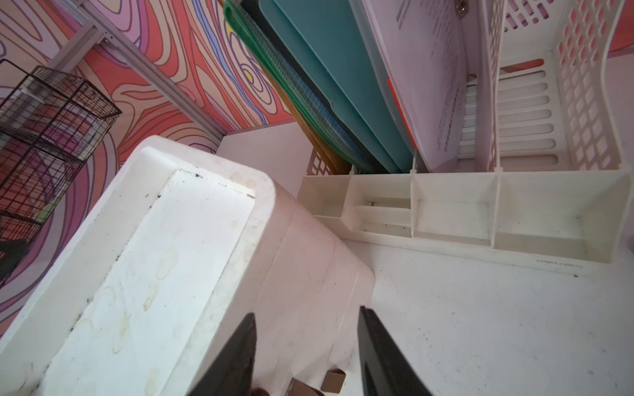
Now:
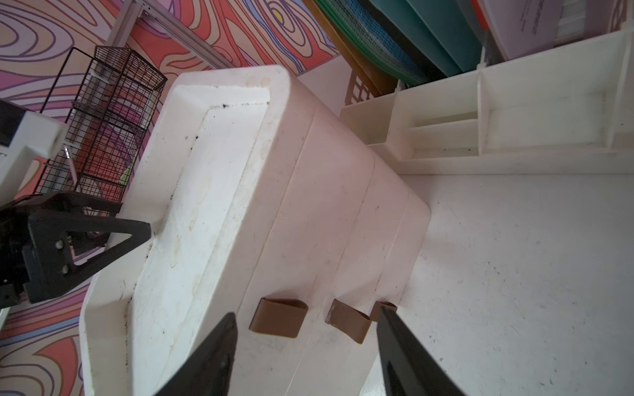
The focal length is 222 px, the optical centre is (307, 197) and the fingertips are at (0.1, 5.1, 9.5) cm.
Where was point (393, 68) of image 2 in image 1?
[349, 156]
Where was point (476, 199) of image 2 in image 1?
[410, 271]
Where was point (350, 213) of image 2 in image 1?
[312, 295]
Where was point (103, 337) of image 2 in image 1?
out of view
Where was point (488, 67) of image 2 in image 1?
[417, 173]
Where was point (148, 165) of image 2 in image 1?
[96, 224]
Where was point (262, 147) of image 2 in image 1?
[245, 248]
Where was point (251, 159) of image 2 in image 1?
[233, 257]
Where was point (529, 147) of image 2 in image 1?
[445, 235]
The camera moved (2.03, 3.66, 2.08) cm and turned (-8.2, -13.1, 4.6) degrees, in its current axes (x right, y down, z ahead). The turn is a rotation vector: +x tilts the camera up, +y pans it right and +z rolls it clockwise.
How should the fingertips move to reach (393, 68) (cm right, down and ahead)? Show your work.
Match in image 1: (349, 156)
Lens distortion: small, but non-square pixels can throw off triangulation
Estimated depth ≈ 25.2 cm
Right of the camera ≈ 9.9 cm
Down from the camera ≈ -13.7 cm
Offset = (right, down, depth) - fingertips = (9.9, -13.7, 25.2) - (0.1, 5.1, 9.5) = (9.8, -18.8, 15.7) cm
Between the fingers? no
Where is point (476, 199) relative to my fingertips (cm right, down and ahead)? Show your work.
Match in image 1: (410, 271)
Lens distortion: small, but non-square pixels can throw off triangulation
Estimated depth ≈ 25.8 cm
Right of the camera ≈ 19.8 cm
Down from the camera ≈ 0.2 cm
Offset = (right, down, depth) - fingertips = (19.8, 0.2, 25.8) - (0.1, 5.1, 9.5) = (19.7, -4.9, 16.3) cm
Between the fingers? no
